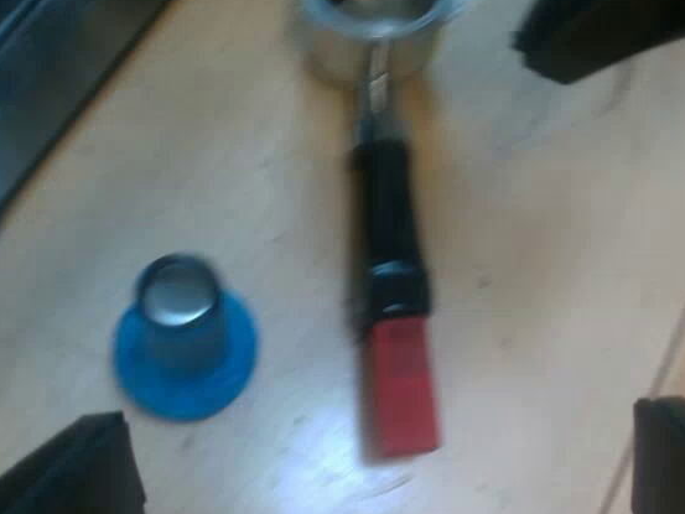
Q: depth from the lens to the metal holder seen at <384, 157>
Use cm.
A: 28.9
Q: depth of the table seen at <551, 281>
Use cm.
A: 30.9
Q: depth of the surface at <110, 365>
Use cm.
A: 27.4
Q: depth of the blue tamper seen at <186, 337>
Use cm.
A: 21.5
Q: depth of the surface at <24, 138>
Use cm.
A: 26.1
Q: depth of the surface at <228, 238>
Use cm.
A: 29.6
